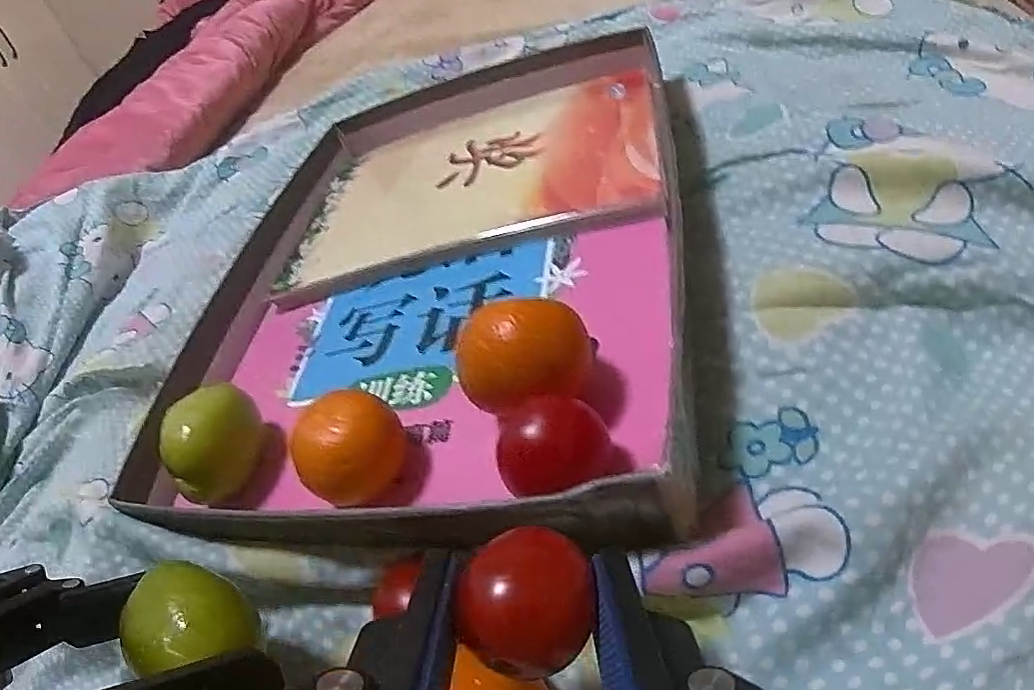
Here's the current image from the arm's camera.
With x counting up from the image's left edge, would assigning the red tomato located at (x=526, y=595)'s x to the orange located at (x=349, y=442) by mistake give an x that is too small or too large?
too large

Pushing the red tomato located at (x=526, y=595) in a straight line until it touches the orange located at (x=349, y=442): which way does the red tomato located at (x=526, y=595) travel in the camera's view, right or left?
left

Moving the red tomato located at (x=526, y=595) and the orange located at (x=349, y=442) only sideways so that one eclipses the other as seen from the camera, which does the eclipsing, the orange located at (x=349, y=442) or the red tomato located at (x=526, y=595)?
the red tomato

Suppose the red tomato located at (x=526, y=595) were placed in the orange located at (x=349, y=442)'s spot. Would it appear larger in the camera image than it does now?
no

